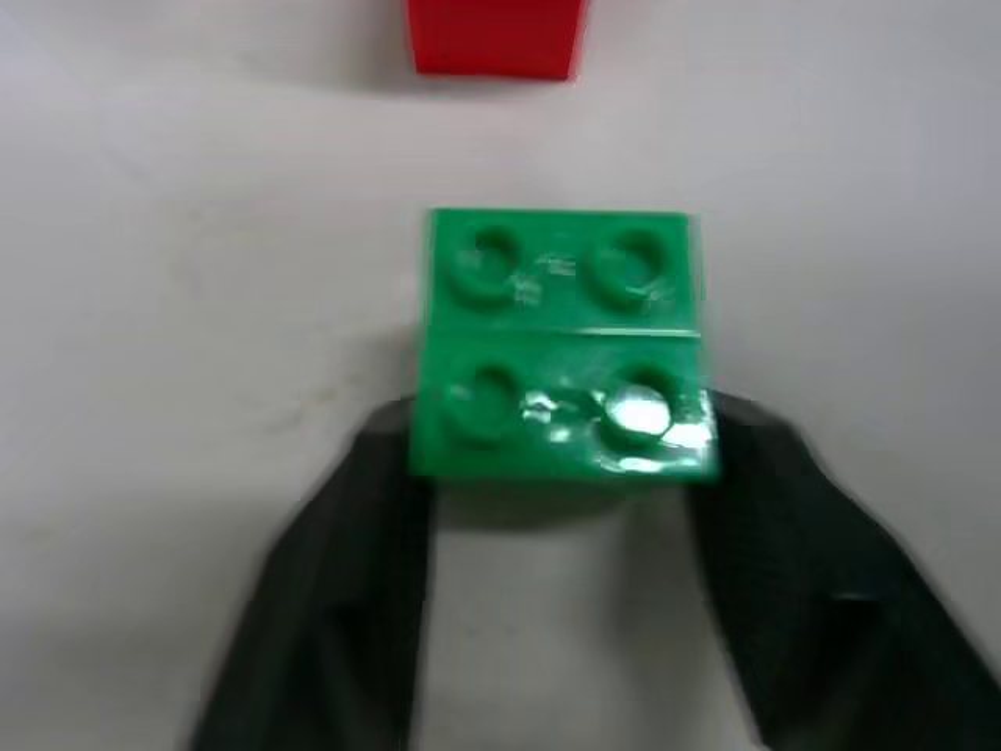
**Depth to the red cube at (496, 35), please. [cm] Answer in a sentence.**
The estimated depth of the red cube at (496, 35) from the camera is 10.1 cm.

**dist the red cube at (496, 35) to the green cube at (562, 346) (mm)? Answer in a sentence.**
The distance of the red cube at (496, 35) from the green cube at (562, 346) is about 59 mm.

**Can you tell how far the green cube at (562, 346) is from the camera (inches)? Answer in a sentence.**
The distance between the lens and the green cube at (562, 346) is 3.0 in.

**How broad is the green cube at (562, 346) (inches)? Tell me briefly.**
Measured across, the green cube at (562, 346) comes to 1.4 in.

